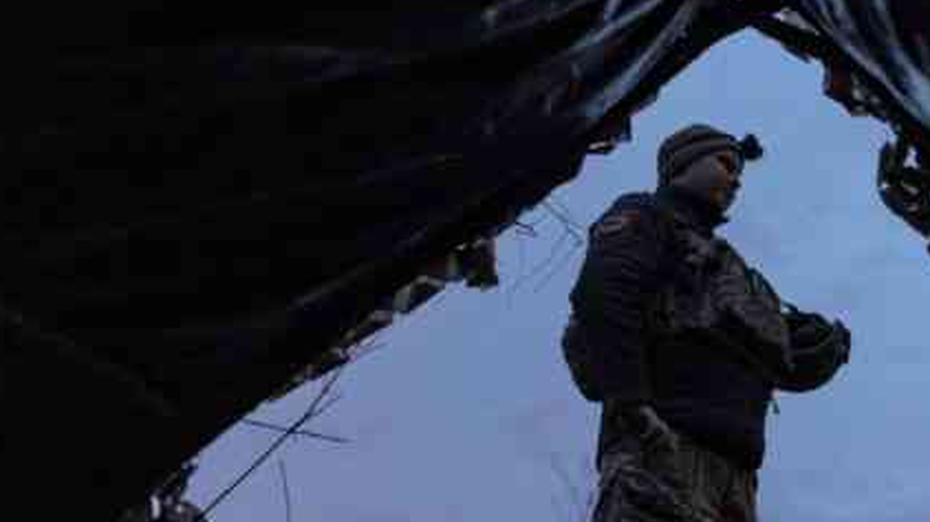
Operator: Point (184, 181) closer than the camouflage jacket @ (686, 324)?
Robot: yes
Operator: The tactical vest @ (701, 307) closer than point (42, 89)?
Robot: no
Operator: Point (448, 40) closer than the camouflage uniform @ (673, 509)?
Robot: yes
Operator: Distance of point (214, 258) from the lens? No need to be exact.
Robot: approx. 260cm
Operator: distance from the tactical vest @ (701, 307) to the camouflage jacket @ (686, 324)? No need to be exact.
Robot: approx. 7cm
